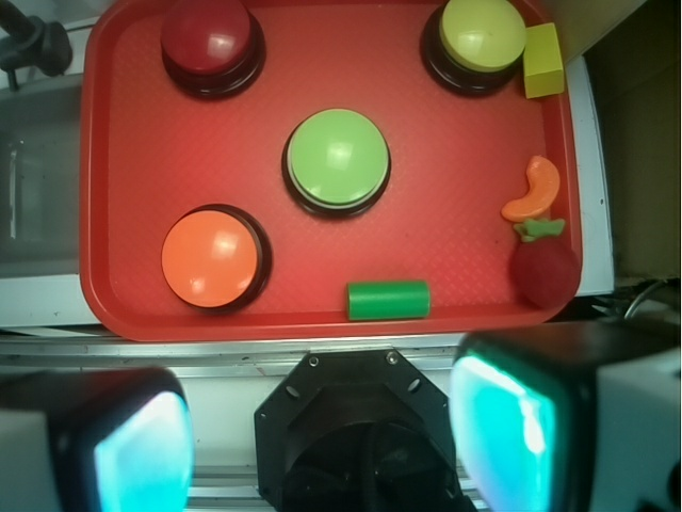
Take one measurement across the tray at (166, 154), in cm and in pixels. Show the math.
Physical span ~ 40.6 cm
Edge pixels: (81, 170), (575, 170)
Span in pixels = 575 - 81 = 494 px
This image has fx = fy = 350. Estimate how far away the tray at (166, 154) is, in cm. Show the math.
Distance = focal length * physical span / span in pixels = 350 * 40.6 / 494 = 28.8 cm
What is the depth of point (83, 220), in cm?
26.9
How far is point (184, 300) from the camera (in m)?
0.254
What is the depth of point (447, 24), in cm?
25.9
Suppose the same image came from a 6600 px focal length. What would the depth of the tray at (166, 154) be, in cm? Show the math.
Distance = focal length * physical span / span in pixels = 6600 * 40.6 / 494 = 542.4 cm
